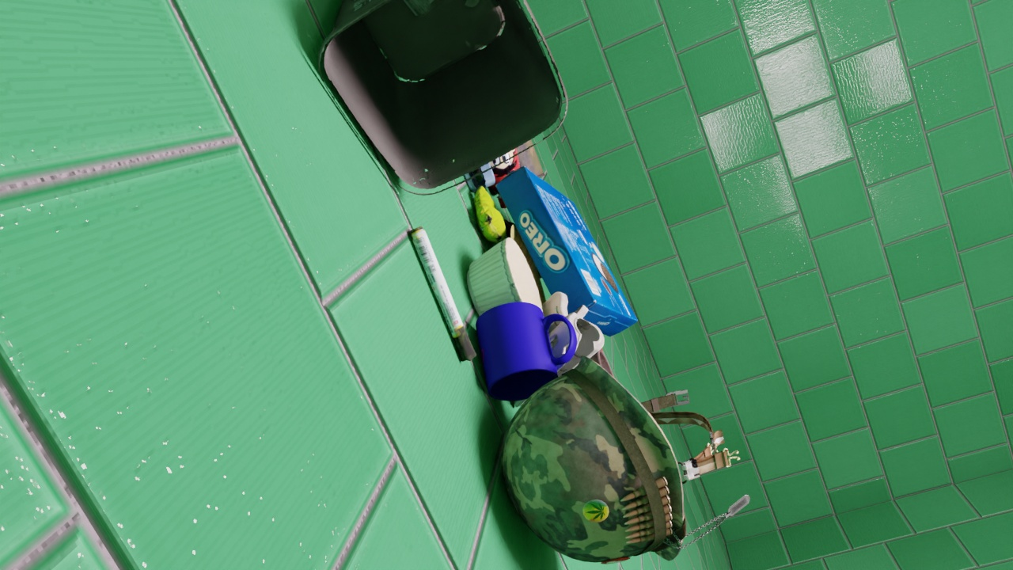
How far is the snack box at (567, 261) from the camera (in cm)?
108.5
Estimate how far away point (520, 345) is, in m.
0.769
